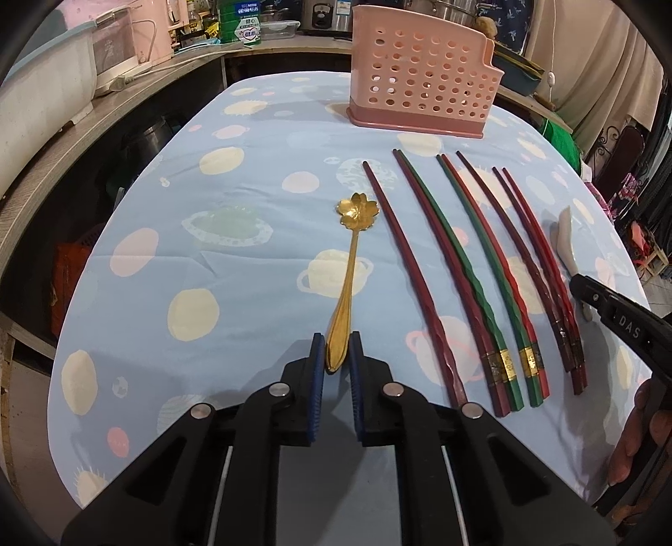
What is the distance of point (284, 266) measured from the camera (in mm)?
153

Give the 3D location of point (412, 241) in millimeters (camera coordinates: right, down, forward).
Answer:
(52, -21, 169)

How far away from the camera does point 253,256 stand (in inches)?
6.12

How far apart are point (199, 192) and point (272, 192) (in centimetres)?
6.6

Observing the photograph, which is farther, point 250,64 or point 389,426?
point 250,64

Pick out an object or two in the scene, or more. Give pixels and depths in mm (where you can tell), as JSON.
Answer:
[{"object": "wooden counter", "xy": [63, 139]}, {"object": "pink perforated utensil holder", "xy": [424, 80], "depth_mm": 208}, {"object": "gold flower-shaped spoon", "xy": [350, 261], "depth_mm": 158}, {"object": "table", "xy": [235, 251], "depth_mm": 157}]

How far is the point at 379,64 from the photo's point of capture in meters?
0.199

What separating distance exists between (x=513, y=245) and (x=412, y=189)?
9.8 cm

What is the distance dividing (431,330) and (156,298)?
0.167 metres

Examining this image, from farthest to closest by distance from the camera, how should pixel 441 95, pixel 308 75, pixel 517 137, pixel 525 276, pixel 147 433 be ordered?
pixel 308 75, pixel 517 137, pixel 441 95, pixel 525 276, pixel 147 433

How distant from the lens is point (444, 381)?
12.0cm

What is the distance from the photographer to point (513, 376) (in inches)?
4.58

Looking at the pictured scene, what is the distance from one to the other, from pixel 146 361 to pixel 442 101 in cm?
35.8

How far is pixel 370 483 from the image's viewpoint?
0.090 m

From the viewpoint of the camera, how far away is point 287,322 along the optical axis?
13.4 cm

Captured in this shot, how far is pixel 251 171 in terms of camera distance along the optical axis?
20.3 cm

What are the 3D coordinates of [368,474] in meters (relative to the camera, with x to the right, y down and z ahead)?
(0.015, 0.095, 0.093)

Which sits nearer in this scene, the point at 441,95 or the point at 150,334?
the point at 150,334
